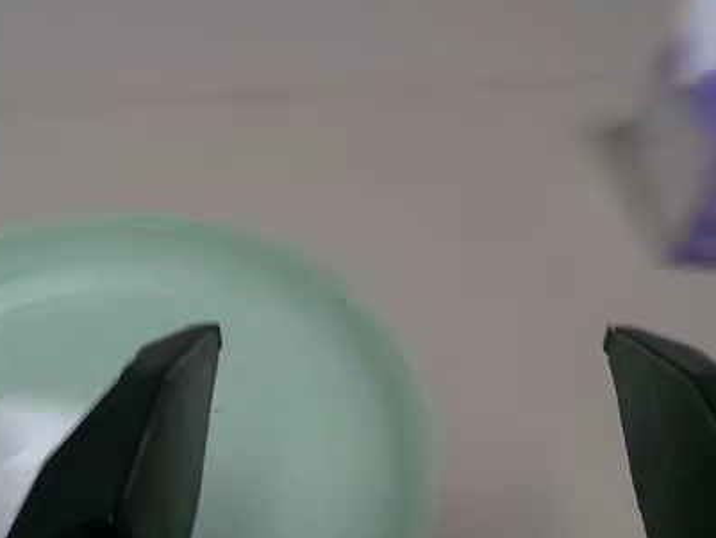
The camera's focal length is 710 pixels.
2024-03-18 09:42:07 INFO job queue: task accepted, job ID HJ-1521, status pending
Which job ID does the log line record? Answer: HJ-1521
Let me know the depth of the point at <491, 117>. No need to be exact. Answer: 402 mm
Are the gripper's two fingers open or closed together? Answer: The gripper's fingers are open, with a gap between them.
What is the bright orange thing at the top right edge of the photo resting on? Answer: The thing at the top right edge is purple and white, not orange, and it rests on a pale, greyish-beige surface.
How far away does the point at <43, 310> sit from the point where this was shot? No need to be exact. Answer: 237 mm
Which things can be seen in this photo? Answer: A round green dish, a purple and white item, dark gripper fingers, a pale surface
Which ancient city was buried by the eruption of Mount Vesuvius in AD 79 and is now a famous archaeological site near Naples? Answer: Pompeii was buried by the eruption of Mount Vesuvius in AD 79.
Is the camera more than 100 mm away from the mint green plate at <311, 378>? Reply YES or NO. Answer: YES
